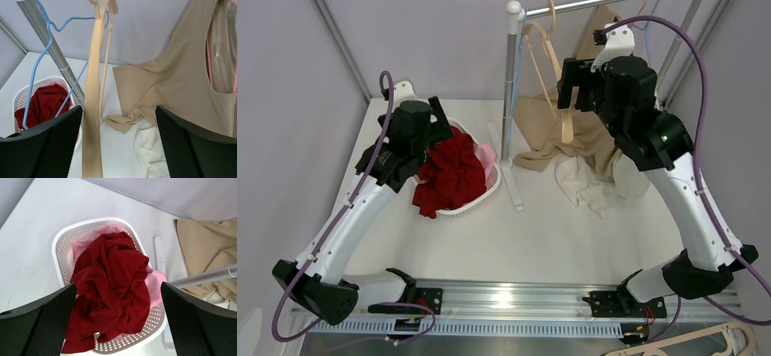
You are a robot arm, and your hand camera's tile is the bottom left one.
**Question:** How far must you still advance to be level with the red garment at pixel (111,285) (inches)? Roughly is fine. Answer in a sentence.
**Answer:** I'd say 4 inches.

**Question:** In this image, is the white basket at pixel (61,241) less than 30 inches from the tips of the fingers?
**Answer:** yes

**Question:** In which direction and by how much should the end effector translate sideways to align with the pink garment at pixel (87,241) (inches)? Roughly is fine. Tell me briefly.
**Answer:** 4 inches left or so.

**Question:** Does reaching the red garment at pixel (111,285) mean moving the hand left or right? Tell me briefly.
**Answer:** Confirmed: left.

